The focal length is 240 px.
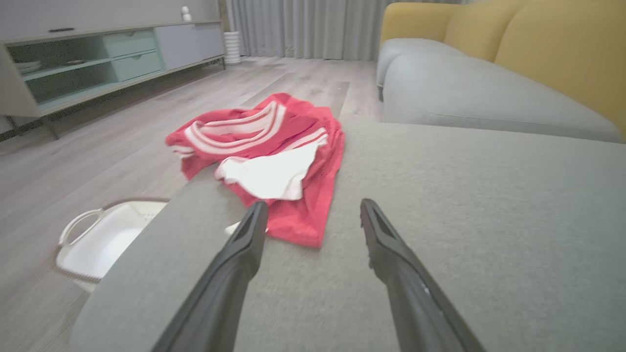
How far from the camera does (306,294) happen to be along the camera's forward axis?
19.0cm

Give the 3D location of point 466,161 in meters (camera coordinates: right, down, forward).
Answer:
(0.211, -0.034, 0.325)

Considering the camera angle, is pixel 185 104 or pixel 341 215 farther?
pixel 185 104

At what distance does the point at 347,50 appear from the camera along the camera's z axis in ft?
11.262

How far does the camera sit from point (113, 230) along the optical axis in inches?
23.64

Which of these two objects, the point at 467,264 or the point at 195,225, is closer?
the point at 467,264

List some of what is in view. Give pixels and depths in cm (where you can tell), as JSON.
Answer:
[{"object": "garment", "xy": [288, 146]}, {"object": "yellow backrest", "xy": [537, 44], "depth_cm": 101.7}, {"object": "basket", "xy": [104, 237], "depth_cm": 58.6}, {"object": "low media cabinet", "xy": [98, 58], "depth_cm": 148.3}]

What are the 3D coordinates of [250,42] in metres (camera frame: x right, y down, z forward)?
(-0.952, -2.205, 3.615)

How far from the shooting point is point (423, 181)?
0.292 metres

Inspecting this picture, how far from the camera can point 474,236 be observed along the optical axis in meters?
0.224

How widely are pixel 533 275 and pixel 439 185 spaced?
124 millimetres

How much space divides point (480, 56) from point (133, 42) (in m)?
2.372

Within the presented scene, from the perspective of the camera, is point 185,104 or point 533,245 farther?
point 185,104

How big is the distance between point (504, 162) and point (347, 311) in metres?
0.306

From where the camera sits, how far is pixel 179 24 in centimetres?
197.5

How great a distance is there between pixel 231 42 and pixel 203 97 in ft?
4.974

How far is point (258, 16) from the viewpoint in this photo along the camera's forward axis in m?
3.392

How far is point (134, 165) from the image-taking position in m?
1.074
